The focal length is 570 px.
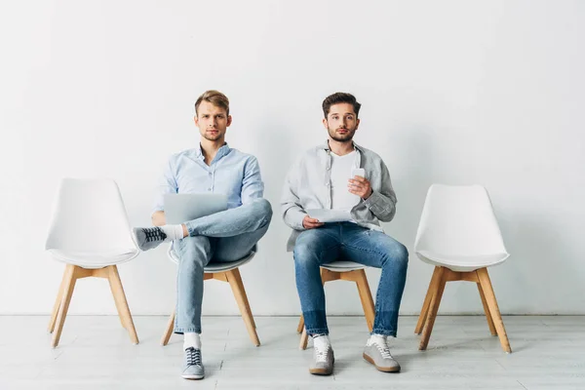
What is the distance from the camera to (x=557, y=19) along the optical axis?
331 cm

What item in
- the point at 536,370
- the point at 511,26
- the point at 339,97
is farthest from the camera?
the point at 511,26

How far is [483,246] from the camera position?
2893 mm

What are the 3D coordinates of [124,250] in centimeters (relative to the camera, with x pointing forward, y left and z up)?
(288, 84, -28)

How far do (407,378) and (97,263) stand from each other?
1.46 metres

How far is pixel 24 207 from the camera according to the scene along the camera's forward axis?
10.7ft

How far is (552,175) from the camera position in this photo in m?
3.35

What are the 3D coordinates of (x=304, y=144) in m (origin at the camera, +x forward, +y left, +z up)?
(3.29, -0.07, 0.29)

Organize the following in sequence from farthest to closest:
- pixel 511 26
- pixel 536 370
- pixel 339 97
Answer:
pixel 511 26 → pixel 339 97 → pixel 536 370

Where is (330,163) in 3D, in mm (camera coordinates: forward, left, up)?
(2814, -184, 155)

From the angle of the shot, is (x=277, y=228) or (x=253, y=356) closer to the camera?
(x=253, y=356)

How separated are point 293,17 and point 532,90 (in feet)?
4.73

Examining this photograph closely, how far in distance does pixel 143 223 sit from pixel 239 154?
810mm

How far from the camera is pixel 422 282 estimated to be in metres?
3.34

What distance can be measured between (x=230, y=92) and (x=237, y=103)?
77mm

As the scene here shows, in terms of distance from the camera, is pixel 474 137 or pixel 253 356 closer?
pixel 253 356

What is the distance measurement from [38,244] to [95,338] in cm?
79

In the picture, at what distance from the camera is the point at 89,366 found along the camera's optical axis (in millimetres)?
2393

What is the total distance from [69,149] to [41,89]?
376 mm

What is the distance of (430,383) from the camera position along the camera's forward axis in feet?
7.19

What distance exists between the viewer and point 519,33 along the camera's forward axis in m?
3.30

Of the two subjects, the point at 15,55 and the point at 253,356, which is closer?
the point at 253,356

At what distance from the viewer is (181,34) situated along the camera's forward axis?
3258mm
